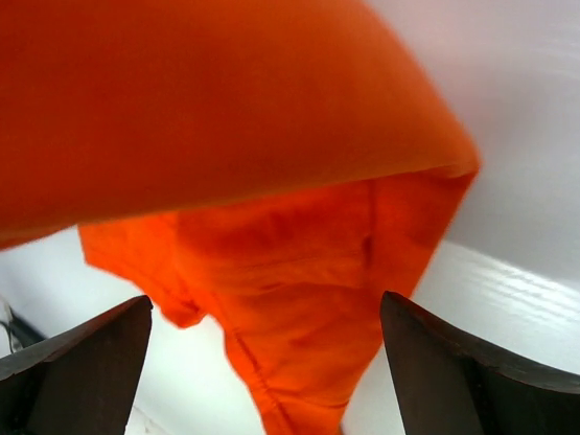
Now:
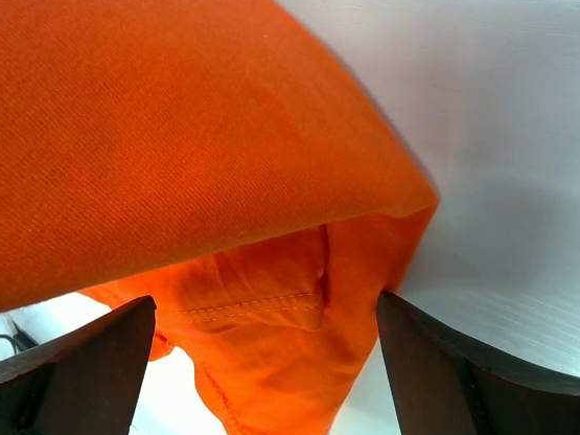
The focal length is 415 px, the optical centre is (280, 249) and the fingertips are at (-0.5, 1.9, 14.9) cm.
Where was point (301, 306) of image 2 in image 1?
[349, 264]
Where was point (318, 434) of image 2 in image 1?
[345, 392]
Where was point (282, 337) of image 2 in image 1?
[323, 296]
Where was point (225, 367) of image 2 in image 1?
[261, 328]
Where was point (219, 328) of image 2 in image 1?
[264, 287]
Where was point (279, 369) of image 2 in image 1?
[318, 328]
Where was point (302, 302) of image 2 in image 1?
[350, 260]
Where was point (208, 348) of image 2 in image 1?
[247, 310]
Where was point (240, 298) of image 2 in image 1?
[290, 256]
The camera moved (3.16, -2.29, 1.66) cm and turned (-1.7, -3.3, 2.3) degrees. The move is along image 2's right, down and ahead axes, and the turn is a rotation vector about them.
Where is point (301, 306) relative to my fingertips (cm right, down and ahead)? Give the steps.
Match in image 1: (349, 264)
Lens distortion: small
Without the rotation = (349, 264) rotated by (1.7, 3.3, -2.3) degrees = (374, 248)
Parallax in x = 374 - 301 = 73 px
Pixels from centre = 374 - 280 = 94 px
Depth = (focal length * move right - pixels from centre * move ahead) / parallax = (415 * 3.16 - 94 * 1.66) / 73 = (1311.4 - 156.04) / 73 = 1155.36 / 73 = 15.8 cm
Right of the camera = (x - centre x) * depth / focal length = (301 - 280) * 15.8 / 415 = 0.8 cm
Down from the camera = (y - centre y) * depth / focal length = (306 - 249) * 15.8 / 415 = 2.2 cm
From the fingertips = (right, down, depth) - fingertips = (0.8, 2.2, 15.8) - (-0.5, 1.9, 14.9) = (1.3, 0.3, 0.9) cm
Between the fingers? yes
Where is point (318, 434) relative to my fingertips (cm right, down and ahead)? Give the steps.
Match in image 1: (345, 392)
Lens distortion: small
Without the rotation = (345, 392) rotated by (1.7, 3.3, -2.3) degrees = (374, 377)
Parallax in y = 377 - 434 = -57 px
Pixels from centre = 377 - 249 = 128 px
Depth = (focal length * move down - pixels from centre * move ahead) / parallax = (415 * (-2.29) - 128 * 1.66) / (-57) = (-950.35 - 212.48) / (-57) = -1162.83 / (-57) = 20.4 cm
Right of the camera = (x - centre x) * depth / focal length = (318 - 280) * 20.4 / 415 = 1.9 cm
Down from the camera = (y - centre y) * depth / focal length = (434 - 249) * 20.4 / 415 = 9.1 cm
From the fingertips = (right, down, depth) - fingertips = (1.9, 9.1, 20.4) - (-0.5, 1.9, 14.9) = (2.4, 7.2, 5.5) cm
Between the fingers? no
